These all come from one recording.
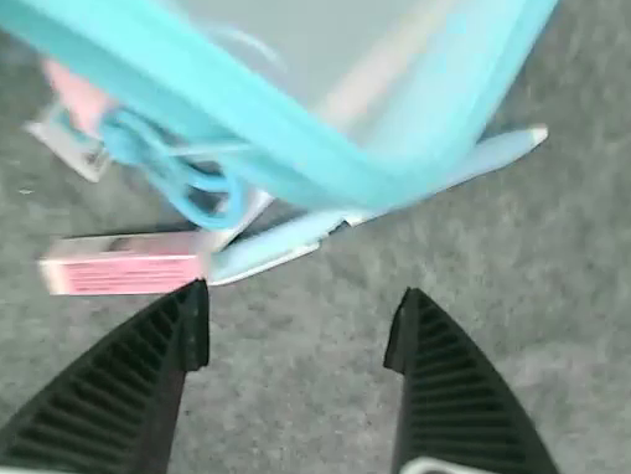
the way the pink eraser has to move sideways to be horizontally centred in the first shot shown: right.
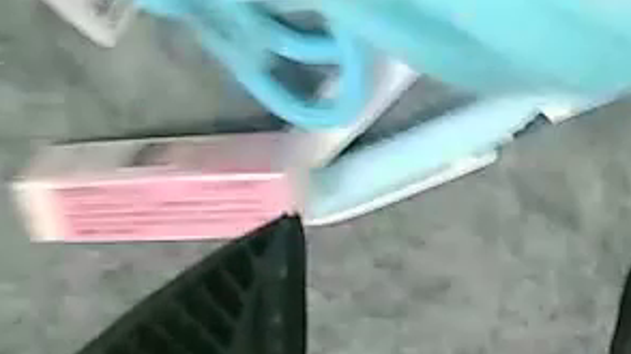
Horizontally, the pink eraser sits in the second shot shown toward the left.
